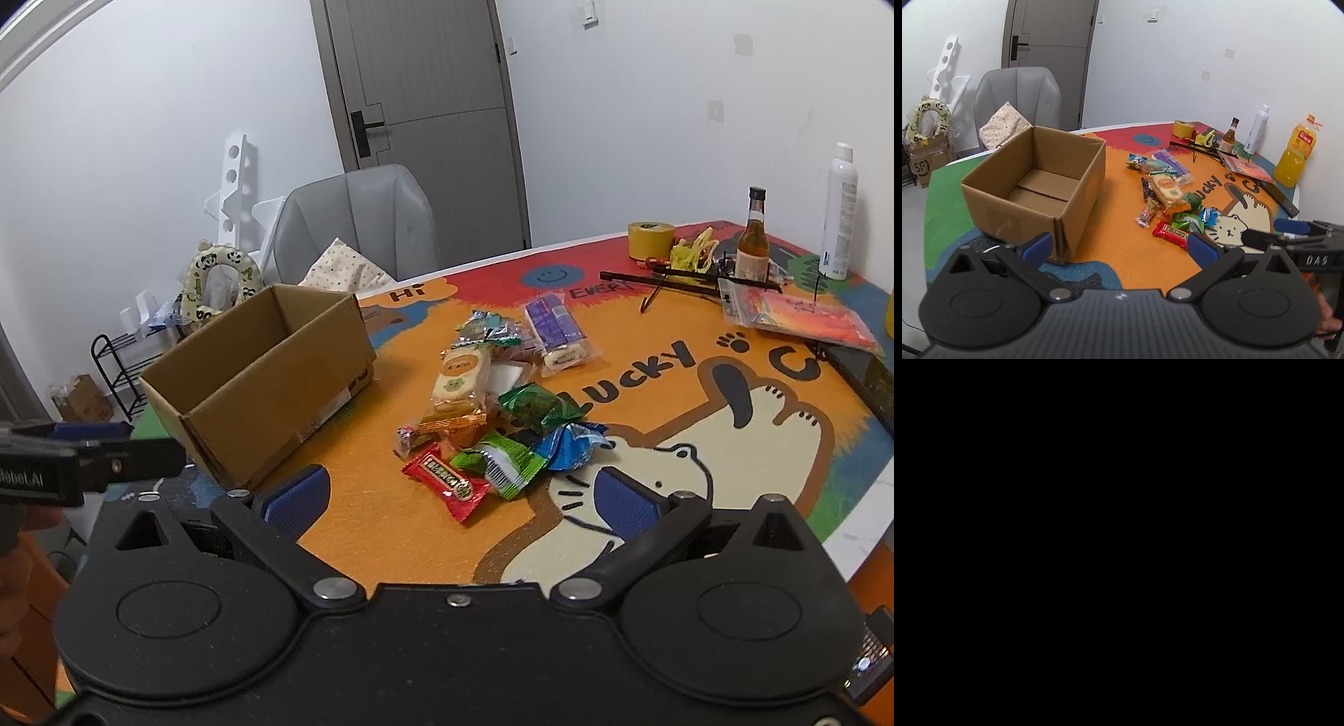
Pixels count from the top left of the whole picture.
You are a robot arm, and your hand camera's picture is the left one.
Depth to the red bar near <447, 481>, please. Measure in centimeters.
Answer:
28.9 cm
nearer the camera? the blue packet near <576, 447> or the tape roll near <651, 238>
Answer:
The blue packet
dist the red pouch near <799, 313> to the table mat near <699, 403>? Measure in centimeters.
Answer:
22.8 cm
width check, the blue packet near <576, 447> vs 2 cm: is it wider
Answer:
Yes
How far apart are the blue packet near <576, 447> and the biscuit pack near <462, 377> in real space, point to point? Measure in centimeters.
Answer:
10.2 cm
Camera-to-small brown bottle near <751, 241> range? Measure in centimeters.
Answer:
45.7 cm
